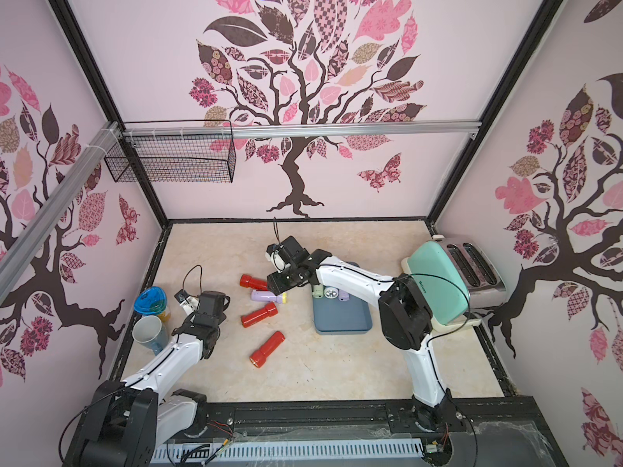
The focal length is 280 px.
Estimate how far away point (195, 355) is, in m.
0.590
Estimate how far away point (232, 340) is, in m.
0.908
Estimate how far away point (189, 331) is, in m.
0.629
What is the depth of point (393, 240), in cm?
117.3
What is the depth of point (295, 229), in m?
1.208
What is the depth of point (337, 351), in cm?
87.5
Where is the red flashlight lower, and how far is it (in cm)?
(257, 360), 82.2 cm
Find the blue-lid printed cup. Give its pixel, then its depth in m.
(152, 300), 0.879 m
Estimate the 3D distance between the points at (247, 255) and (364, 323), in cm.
50.3
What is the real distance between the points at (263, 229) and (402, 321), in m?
0.784
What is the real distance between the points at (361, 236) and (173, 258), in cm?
76.9
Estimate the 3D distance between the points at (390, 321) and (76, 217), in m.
0.829
